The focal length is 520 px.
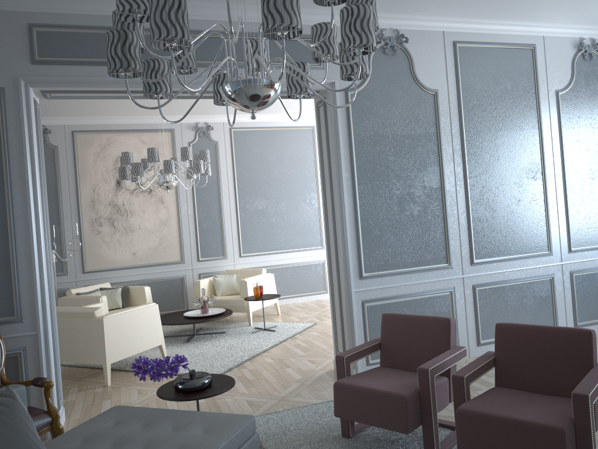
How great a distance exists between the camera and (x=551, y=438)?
79.0 inches

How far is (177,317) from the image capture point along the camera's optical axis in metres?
5.80

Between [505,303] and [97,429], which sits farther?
[505,303]

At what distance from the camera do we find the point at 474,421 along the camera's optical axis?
221 cm

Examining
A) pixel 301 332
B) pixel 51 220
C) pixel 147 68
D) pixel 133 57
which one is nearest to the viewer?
pixel 133 57

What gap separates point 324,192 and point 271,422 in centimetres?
176

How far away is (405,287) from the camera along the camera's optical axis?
13.2ft

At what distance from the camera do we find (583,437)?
2.04 metres

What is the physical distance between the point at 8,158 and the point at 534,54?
13.7ft

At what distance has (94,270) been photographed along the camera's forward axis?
669 centimetres

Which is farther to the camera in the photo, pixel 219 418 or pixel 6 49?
pixel 6 49

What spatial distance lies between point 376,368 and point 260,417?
84 cm

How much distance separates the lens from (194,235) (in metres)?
7.12

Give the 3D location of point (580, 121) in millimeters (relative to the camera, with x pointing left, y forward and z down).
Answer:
(-2524, 4647, -844)

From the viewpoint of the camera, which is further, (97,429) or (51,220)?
(51,220)

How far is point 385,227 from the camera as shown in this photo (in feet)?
13.1

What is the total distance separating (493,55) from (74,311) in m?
4.16

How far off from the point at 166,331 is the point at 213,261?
1329 millimetres

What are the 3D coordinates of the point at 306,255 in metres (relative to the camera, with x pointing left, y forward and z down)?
(-0.12, 7.64, 0.59)

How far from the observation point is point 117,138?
6.84 m

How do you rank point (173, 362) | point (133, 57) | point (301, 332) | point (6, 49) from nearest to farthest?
point (133, 57), point (173, 362), point (6, 49), point (301, 332)

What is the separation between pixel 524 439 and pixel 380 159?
2349 mm

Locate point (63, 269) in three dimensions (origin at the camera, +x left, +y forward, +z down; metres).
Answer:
(3.00, 6.59, 0.69)
